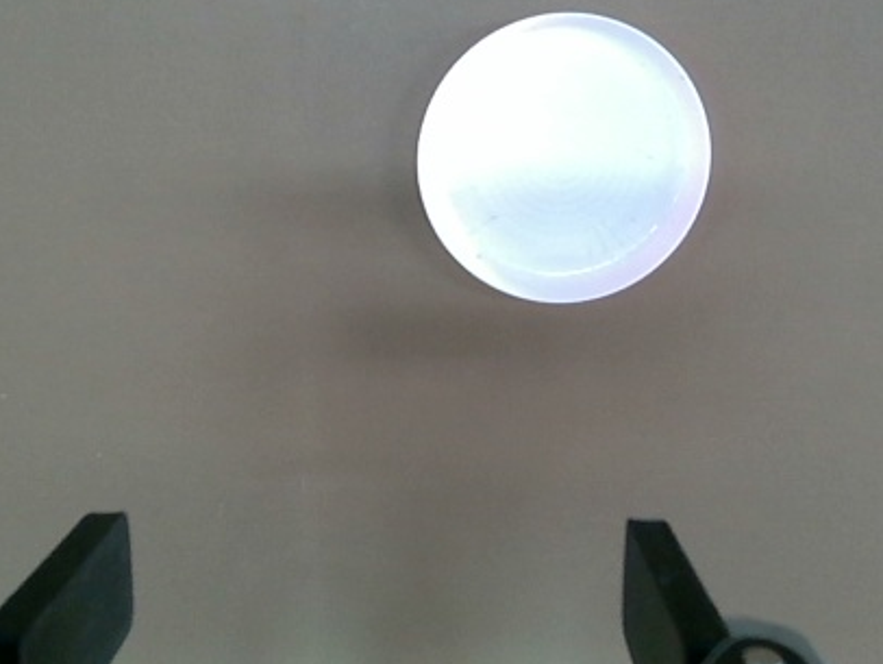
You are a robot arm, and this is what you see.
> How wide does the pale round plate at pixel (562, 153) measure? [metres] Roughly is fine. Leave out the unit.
0.18
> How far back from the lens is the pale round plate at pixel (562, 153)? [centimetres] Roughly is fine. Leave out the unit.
55
